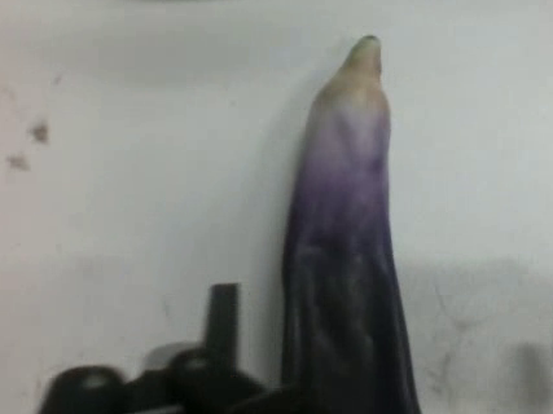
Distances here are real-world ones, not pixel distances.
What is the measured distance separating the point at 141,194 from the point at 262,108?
46mm

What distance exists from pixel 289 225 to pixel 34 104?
96mm

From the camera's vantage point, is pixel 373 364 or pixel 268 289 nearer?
pixel 373 364

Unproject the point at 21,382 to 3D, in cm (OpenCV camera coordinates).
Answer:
(-7.4, 5.1, 23.0)

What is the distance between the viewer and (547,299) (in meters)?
0.220

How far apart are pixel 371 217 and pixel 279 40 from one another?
7.1 cm

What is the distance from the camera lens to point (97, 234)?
0.785 ft

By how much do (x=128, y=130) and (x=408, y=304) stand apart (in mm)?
102

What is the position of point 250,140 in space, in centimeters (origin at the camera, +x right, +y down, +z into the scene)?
(-0.8, -2.1, 24.2)

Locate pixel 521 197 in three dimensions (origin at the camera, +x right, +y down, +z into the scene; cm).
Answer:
(7.1, -0.3, 22.8)

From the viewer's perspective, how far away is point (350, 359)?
0.205 meters

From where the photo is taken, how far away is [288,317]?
0.214 m

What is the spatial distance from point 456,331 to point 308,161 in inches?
2.47

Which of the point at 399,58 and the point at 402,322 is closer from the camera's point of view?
the point at 402,322

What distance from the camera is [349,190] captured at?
0.217 meters

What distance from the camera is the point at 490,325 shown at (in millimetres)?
220

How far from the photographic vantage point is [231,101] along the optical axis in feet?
0.808

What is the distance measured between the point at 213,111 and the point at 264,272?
54 mm

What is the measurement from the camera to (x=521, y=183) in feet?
0.753

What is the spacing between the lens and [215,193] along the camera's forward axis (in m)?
0.239
